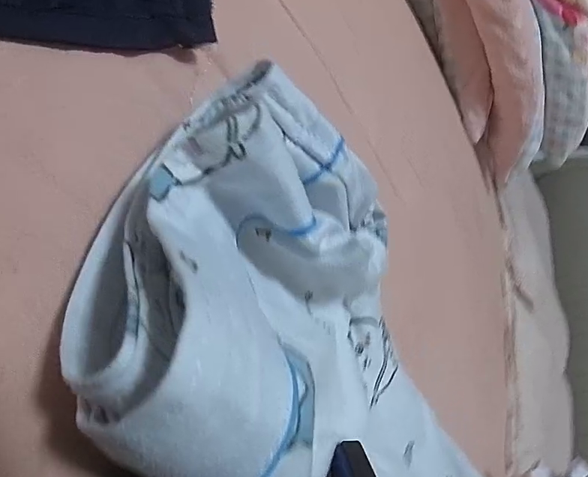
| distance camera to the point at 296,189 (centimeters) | 13 |
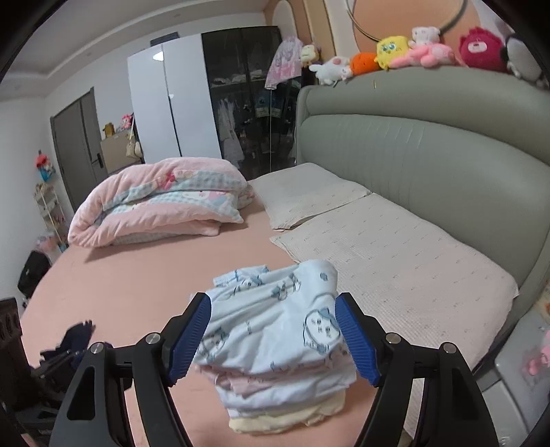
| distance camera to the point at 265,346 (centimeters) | 20 |
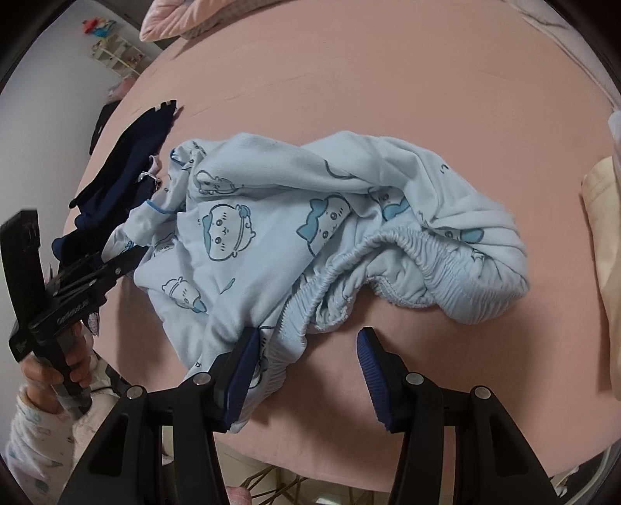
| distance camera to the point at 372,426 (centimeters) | 12 |
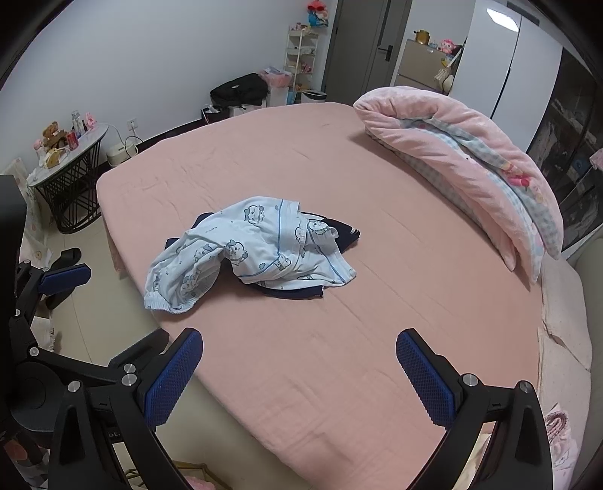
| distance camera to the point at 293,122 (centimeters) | 96 |
